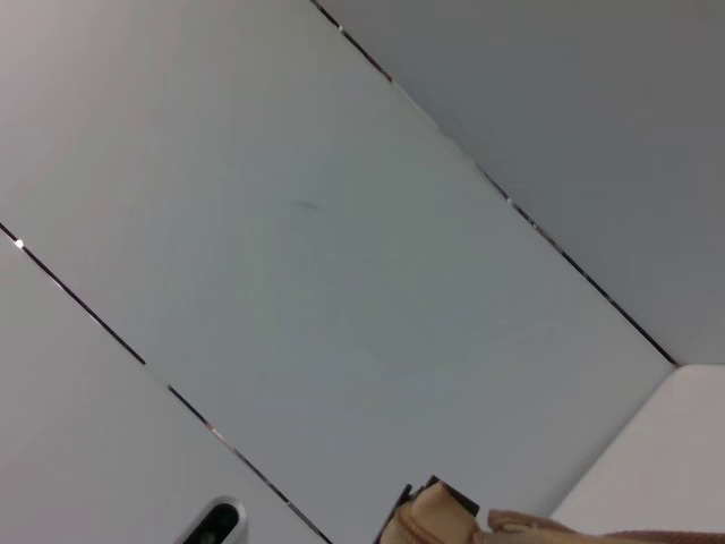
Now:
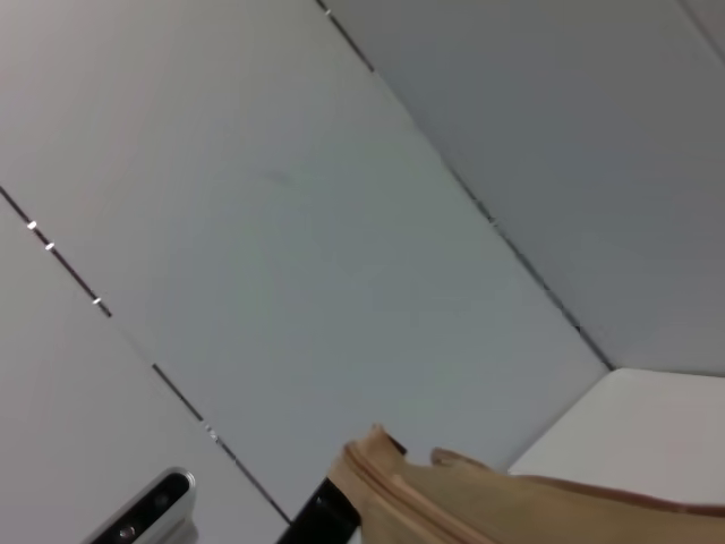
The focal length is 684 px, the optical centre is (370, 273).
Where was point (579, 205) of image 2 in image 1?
[624, 195]
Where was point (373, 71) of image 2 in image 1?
[390, 82]
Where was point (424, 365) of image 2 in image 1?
[473, 381]
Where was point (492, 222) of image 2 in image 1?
[529, 222]
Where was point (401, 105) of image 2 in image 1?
[420, 110]
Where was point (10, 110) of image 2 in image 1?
[20, 162]
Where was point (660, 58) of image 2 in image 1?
[703, 26]
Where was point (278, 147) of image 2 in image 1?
[296, 169]
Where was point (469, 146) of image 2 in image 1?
[497, 145]
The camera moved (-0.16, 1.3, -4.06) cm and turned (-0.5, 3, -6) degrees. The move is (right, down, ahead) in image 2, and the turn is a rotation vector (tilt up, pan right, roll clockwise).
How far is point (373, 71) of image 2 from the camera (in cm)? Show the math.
Same point in image 1: (390, 82)
Lens distortion: small
With the camera's turn undone = (390, 82) rotated by (0.5, -3, 6) degrees = (374, 77)
Parallax in y = 77 - 71 = 6 px, too small to triangulate
Estimated depth ≈ 81.0 cm
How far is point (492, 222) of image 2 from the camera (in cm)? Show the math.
Same point in image 1: (529, 222)
Lens distortion: small
With the camera's turn undone = (529, 222) rotated by (0.5, -3, 6) degrees = (497, 231)
Parallax in y = 231 - 222 = 9 px, too small to triangulate
Estimated depth ≈ 82.6 cm
